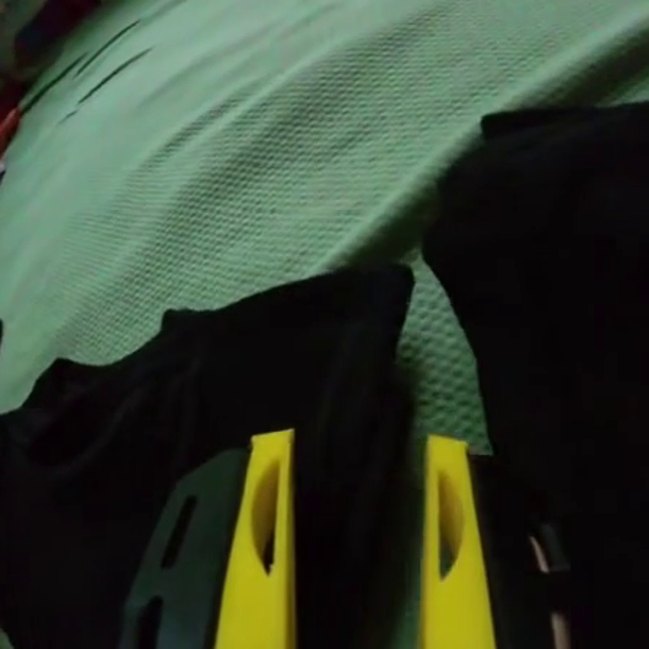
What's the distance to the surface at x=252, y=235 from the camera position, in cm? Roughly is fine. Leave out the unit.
31
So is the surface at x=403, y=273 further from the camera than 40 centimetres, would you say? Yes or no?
No
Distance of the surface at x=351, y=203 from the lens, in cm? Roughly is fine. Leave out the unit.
27
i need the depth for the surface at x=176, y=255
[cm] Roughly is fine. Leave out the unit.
34
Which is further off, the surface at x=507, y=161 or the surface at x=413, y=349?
surface at x=413, y=349
